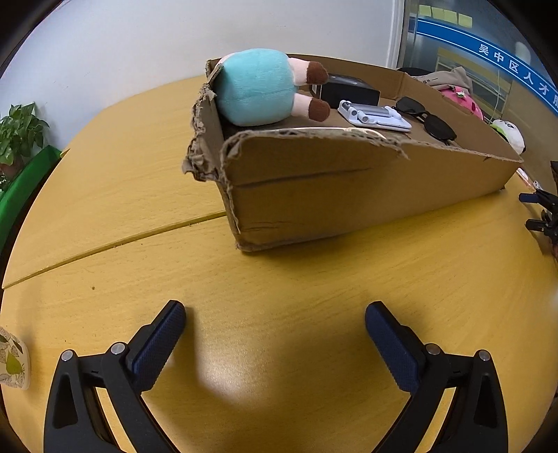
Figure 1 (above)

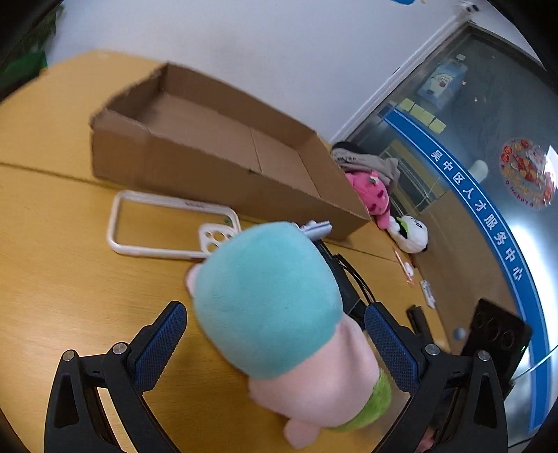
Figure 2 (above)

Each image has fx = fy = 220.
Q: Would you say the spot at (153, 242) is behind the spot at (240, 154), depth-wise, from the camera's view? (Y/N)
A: N
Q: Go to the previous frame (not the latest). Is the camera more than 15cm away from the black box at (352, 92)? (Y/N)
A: Y
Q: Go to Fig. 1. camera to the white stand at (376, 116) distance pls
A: Roughly 24.1cm.
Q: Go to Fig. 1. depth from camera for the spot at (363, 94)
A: Maybe 26.1cm.
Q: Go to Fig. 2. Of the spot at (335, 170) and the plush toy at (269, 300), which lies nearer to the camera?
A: The plush toy at (269, 300) is the nearer one.
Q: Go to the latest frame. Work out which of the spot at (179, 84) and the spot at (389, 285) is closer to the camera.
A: It looks like the spot at (179, 84) is nearer.
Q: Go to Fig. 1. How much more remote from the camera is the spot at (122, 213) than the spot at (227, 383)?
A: Estimated 7.1cm.
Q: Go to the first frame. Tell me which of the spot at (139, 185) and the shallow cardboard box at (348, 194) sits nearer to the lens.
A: the shallow cardboard box at (348, 194)
